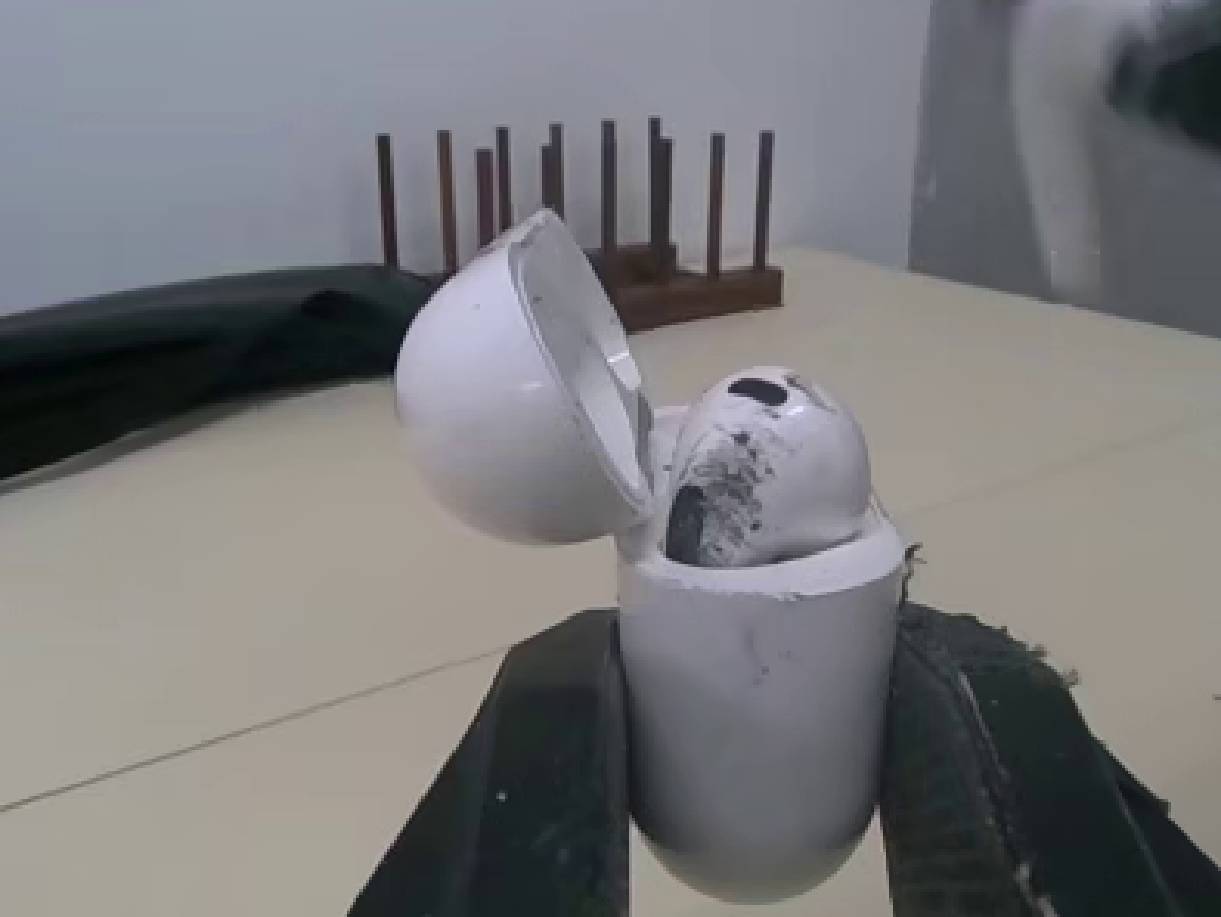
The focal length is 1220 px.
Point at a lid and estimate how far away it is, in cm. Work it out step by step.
Location: (525, 419)
Opposite edges: (471, 263), (570, 540)
Apparent size = sqrt((570 - 471)^2 + (540 - 263)^2) = 294 px
Real size ≈ 2.0 cm
Distance = focal length * real size / apparent size = 1220 * 2.0 / 294 = 8.3 cm
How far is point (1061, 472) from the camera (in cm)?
45.7
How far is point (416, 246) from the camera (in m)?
0.689
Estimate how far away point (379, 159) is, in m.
0.656
